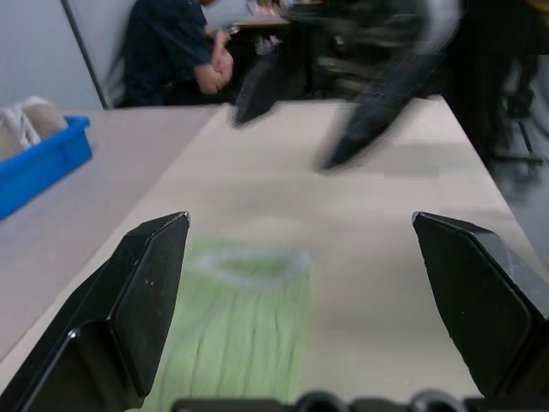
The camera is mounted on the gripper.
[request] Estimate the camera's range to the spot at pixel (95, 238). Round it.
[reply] 0.35 metres
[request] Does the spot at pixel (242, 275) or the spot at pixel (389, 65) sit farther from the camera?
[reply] the spot at pixel (242, 275)
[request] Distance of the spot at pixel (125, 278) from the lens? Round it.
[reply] 0.06 metres
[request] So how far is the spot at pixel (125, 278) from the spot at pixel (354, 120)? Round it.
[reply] 0.10 metres
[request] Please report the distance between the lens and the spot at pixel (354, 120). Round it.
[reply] 0.13 metres
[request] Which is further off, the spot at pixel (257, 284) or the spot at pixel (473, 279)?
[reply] the spot at pixel (257, 284)
